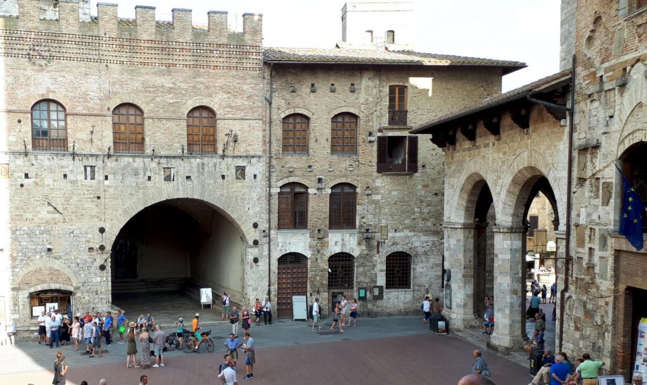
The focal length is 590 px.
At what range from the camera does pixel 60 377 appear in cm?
1477

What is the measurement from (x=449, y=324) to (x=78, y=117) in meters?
16.9

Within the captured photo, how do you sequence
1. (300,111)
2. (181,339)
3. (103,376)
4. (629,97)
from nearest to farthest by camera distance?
(629,97), (103,376), (181,339), (300,111)

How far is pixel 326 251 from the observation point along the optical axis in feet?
86.7

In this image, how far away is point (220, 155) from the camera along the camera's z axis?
25016mm

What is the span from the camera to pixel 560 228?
16531 millimetres

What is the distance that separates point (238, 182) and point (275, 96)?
4.08m

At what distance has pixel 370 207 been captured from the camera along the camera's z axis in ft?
87.8

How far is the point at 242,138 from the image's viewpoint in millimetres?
25312

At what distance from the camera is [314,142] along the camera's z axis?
1027 inches

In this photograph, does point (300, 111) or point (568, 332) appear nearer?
point (568, 332)

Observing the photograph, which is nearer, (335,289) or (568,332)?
(568,332)

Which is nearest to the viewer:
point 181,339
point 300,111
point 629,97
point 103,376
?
point 629,97

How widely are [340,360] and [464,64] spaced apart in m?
14.3

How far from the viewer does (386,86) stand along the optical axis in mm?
26469

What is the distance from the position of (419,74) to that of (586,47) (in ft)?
37.8

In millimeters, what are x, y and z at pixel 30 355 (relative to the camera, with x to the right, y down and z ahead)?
(-10093, 5618, 20250)

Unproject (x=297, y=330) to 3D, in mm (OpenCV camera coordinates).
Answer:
(-1070, 5645, 23969)

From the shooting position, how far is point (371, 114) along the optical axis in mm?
26516

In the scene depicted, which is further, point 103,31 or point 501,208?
point 103,31

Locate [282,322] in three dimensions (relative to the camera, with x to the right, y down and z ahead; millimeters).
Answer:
(-1791, 5632, 25422)

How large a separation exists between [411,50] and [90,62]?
15372 mm

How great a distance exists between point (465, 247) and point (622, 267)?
350 inches
